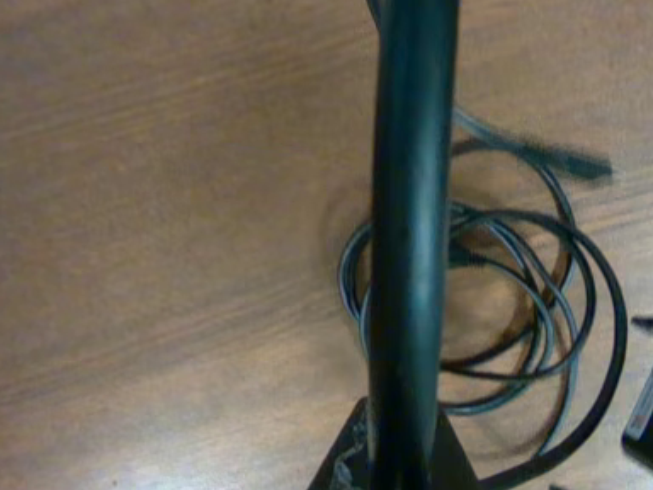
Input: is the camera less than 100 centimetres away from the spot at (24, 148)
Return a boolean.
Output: True
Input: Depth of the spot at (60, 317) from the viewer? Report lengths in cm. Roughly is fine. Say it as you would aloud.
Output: Forty-four centimetres.
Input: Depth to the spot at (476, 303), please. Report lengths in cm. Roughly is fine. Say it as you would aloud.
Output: Thirty-nine centimetres.
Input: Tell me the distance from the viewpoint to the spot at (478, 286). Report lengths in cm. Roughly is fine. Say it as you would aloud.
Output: Thirty-eight centimetres.
